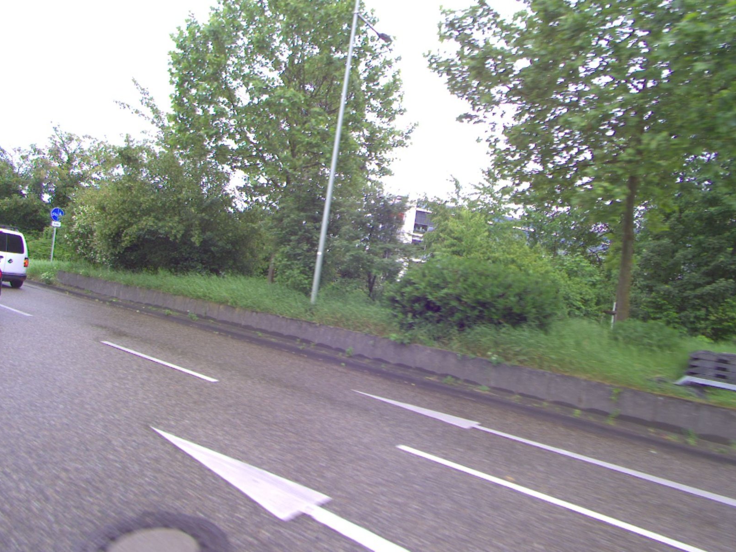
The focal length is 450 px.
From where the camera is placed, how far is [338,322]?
1025cm

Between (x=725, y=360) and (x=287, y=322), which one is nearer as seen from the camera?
(x=725, y=360)

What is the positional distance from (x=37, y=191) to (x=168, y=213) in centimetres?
2128

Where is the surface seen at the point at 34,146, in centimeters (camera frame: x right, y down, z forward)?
(-2162, -806, 2963)

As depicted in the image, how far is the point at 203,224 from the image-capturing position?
1453 centimetres

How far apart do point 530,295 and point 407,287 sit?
2.82m

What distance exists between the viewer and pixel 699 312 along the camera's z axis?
2017 cm

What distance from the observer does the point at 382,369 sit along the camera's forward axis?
347 inches

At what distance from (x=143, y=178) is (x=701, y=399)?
622 inches

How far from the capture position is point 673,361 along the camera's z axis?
7.40m

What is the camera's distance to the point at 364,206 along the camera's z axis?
39.5 feet

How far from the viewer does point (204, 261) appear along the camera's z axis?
607 inches

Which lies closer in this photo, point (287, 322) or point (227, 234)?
point (287, 322)

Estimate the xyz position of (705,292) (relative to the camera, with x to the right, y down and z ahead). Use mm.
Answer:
(14662, 716, 19697)

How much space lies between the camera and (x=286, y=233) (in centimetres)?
1210

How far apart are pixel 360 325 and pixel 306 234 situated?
311 centimetres

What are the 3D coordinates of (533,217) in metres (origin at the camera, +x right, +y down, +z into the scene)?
(10.26, -3.46, 28.22)

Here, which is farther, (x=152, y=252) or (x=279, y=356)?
(x=152, y=252)

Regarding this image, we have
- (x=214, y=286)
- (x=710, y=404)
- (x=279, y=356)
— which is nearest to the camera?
(x=710, y=404)

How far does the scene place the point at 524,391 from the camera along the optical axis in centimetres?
777

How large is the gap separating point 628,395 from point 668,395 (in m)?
0.52

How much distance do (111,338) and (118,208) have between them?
24.8 feet

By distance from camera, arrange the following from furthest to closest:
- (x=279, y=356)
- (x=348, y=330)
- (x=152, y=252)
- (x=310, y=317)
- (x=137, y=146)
(x=152, y=252) > (x=137, y=146) > (x=310, y=317) > (x=348, y=330) > (x=279, y=356)
